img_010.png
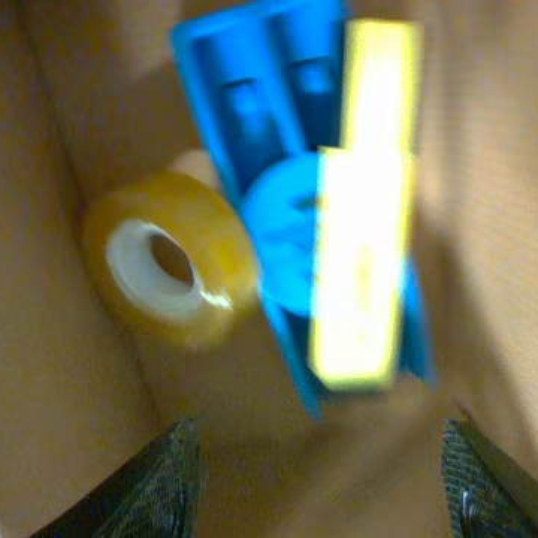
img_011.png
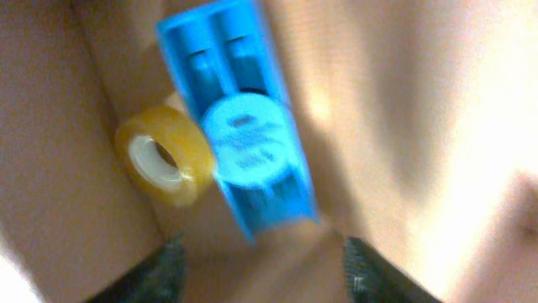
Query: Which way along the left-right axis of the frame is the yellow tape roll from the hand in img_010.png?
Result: left
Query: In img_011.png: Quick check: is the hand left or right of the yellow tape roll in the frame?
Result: right
